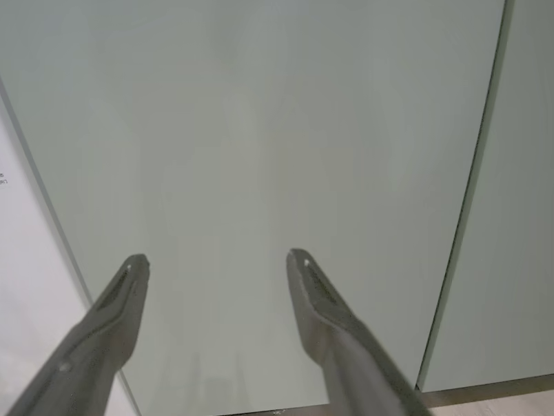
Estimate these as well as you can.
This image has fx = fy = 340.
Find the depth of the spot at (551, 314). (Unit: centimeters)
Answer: 49.0
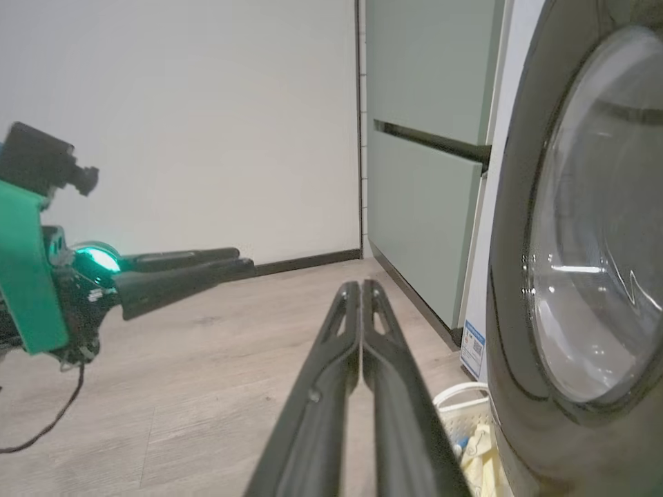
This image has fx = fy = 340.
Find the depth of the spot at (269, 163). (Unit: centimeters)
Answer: 100.3
